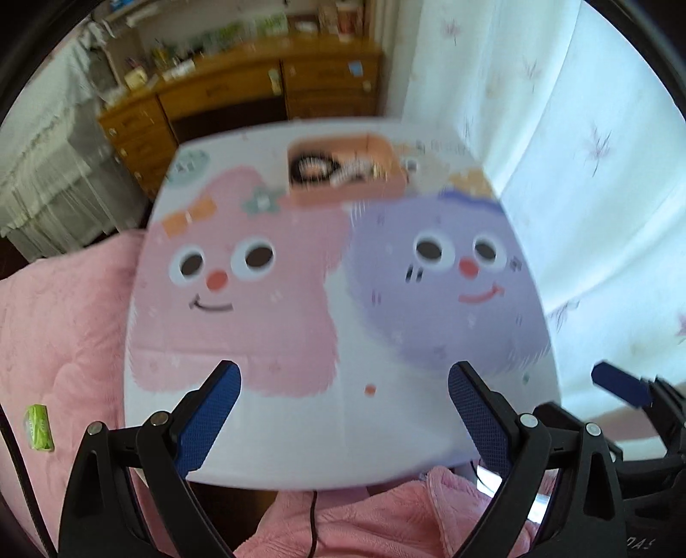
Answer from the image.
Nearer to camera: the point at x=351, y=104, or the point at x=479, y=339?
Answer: The point at x=479, y=339.
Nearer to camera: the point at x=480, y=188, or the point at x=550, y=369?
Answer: The point at x=550, y=369.
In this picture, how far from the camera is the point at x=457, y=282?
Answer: Around 352mm.
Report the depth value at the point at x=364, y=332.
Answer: Around 324mm.
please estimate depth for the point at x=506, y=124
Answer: Around 333mm.
